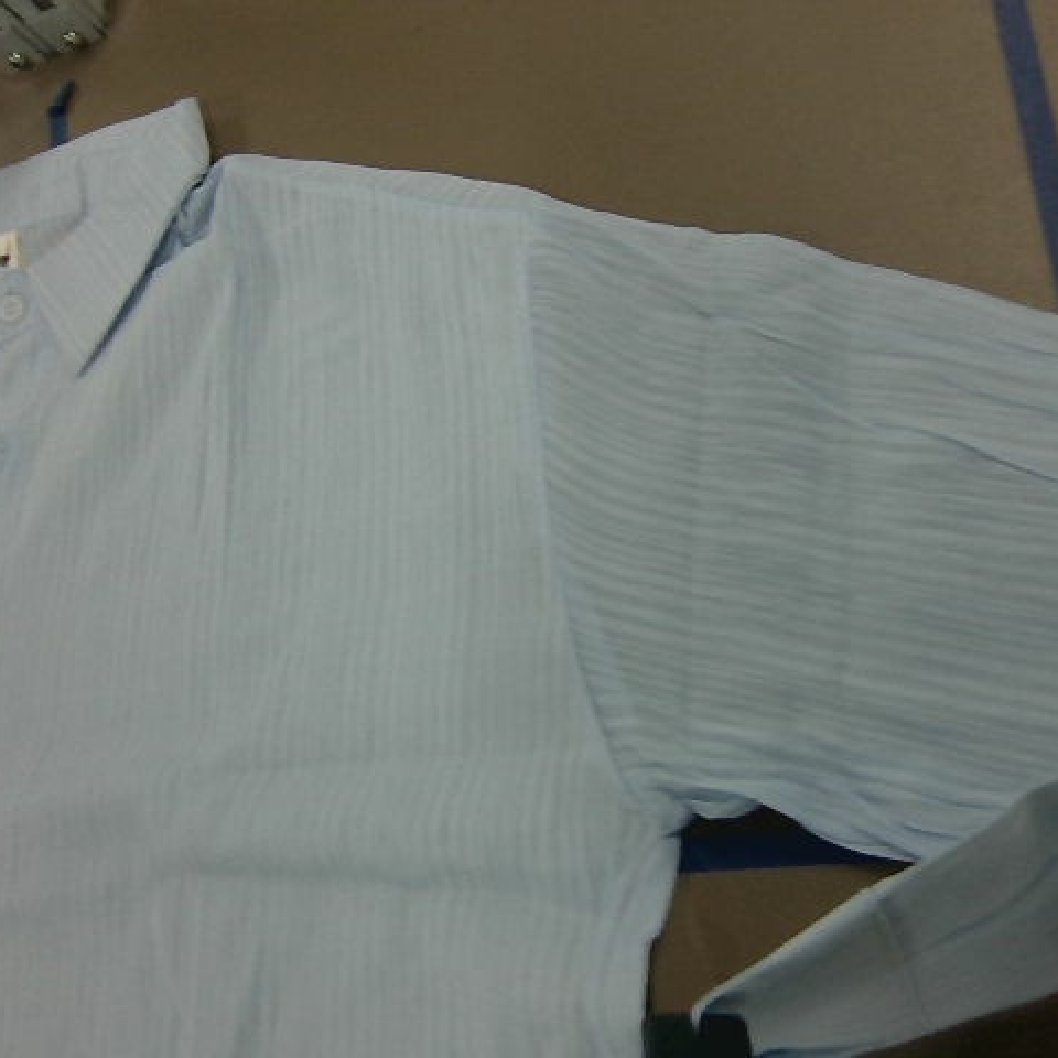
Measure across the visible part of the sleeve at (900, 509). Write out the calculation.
True span ~ 16.4 cm
Edges: (841, 843), (941, 285)
Span in the image = sqrt((941 - 841)**2 + (843 - 285)**2) = 567 px
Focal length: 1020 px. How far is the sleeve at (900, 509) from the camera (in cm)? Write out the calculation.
Depth = focal length * true span / span in the image = 1020 * 16.4 / 567 = 29.5 cm
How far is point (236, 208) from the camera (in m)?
0.408
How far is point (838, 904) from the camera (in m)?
0.267
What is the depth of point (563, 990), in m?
0.278
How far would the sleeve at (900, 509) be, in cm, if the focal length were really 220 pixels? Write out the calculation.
Depth = focal length * true span / span in the image = 220 * 16.4 / 567 = 6.4 cm
